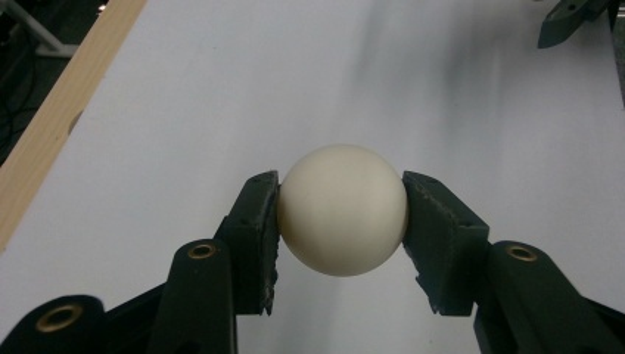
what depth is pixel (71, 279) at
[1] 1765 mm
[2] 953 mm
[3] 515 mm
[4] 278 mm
4
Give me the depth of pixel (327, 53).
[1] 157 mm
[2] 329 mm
2
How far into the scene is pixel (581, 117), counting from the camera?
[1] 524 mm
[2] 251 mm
2
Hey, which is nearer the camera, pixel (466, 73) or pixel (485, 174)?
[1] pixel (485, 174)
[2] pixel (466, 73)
1
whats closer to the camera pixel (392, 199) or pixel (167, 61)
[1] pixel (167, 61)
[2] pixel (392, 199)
2
